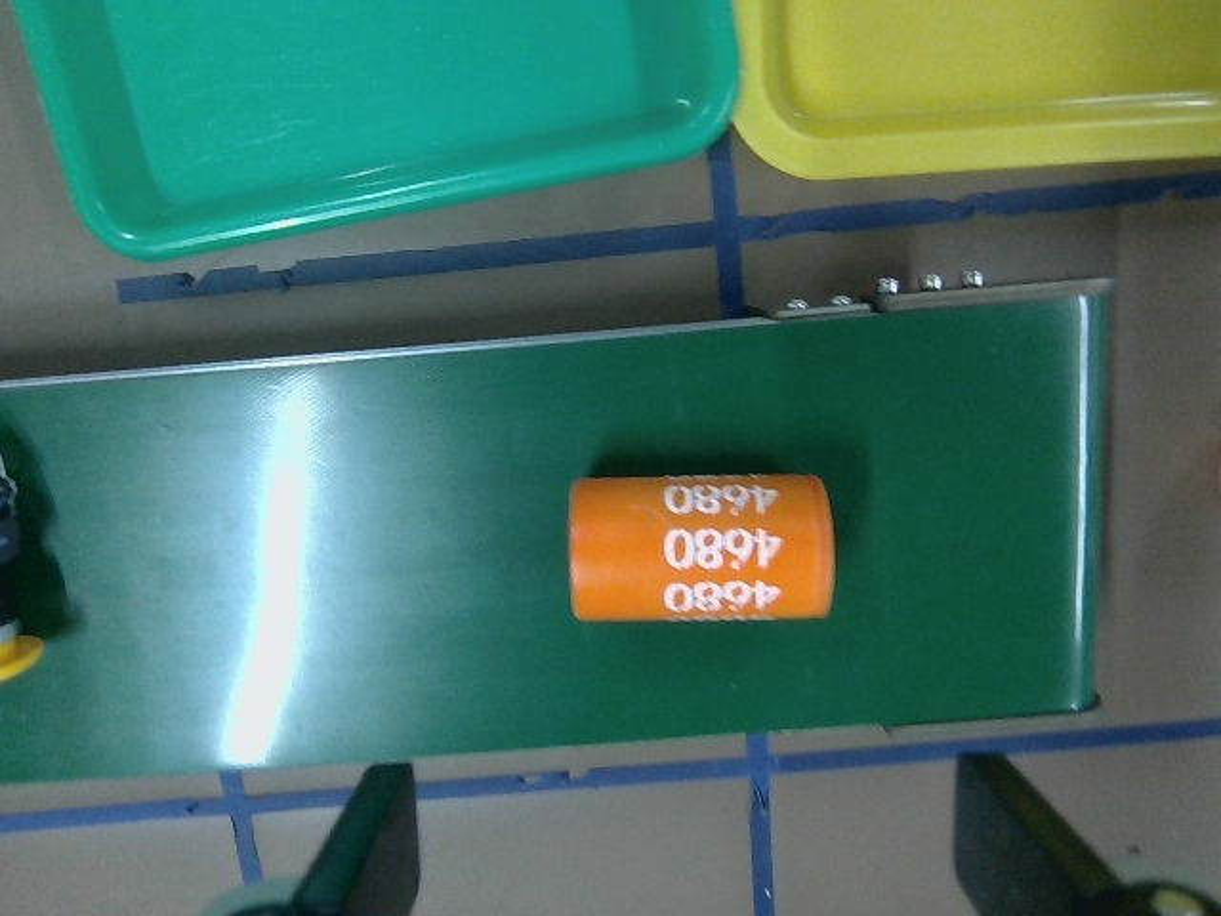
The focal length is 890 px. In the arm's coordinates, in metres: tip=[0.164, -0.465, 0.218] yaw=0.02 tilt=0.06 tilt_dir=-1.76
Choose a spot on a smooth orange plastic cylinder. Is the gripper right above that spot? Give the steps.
Smooth orange plastic cylinder: pixel (662, 548)
Spot straight below the gripper: (658, 580)
Error right in the image ≈ 0.002 m
Error up in the image ≈ 0.010 m
Image right, in the arm's axes = (cos(yaw), sin(yaw)) = (cos(0.02), sin(0.02)) = (1.000, 0.020)
Image up, in the arm's axes = (-sin(yaw), cos(yaw)) = (-0.020, 1.000)
Move = error right × image right + error up × image up = 0.002 × (1.000, 0.020) + 0.010 × (-0.020, 1.000) = (0.002, 0.010) m
Goal = tip + move = (0.164, -0.465) + (0.002, 0.010) = (0.166, -0.455) m
Length of the move = √(0.002² + 0.010²) = 0.010 m
Lined up (within 0.02 m)? 0.010 < 0.02, so yes
